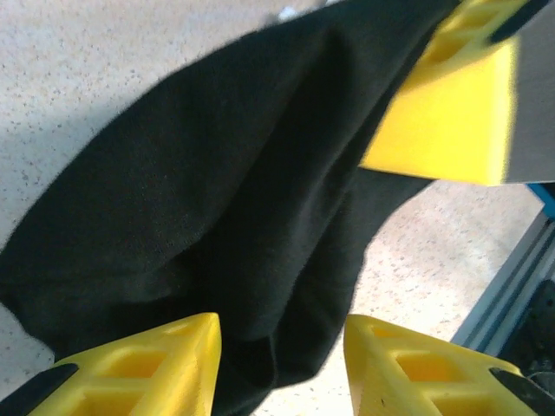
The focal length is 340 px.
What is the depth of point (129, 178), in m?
0.08
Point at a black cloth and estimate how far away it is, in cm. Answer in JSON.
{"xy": [222, 198], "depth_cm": 8.8}
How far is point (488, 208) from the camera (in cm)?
50.5
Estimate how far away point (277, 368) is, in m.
0.14
